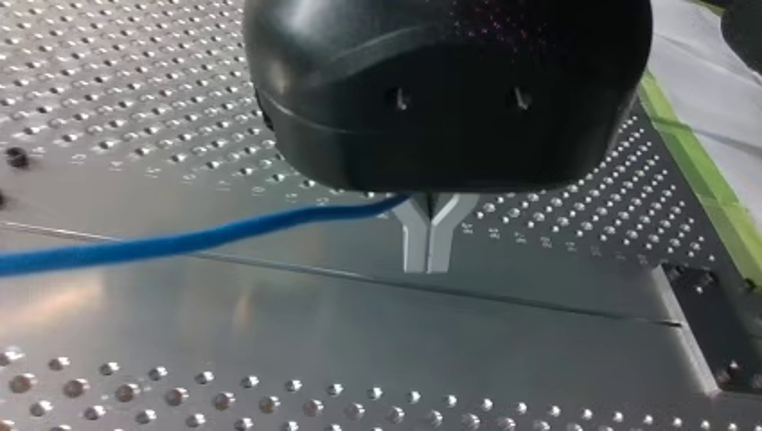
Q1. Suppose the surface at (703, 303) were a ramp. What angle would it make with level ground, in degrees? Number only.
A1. 2

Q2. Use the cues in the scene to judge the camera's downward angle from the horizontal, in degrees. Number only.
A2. 43

